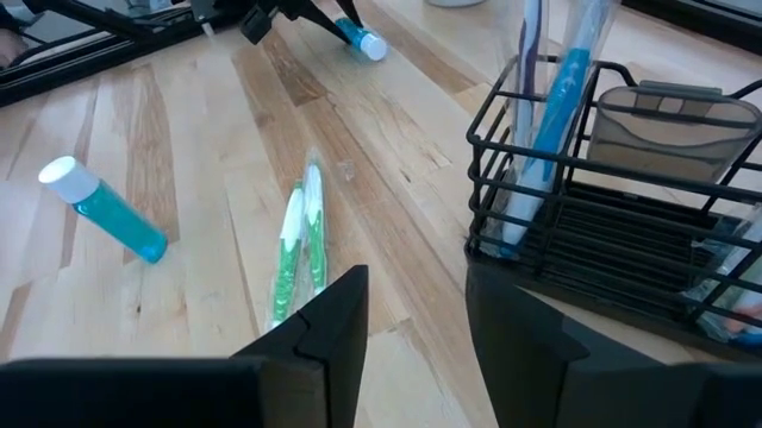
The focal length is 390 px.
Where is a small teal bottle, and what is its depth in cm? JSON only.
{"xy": [86, 192], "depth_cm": 24.1}
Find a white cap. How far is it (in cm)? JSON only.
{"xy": [64, 176], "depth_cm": 23.0}
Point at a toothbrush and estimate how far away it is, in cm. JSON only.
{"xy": [313, 180], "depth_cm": 30.2}
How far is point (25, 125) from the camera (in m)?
0.485
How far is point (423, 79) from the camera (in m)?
0.388
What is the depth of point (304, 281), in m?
0.255
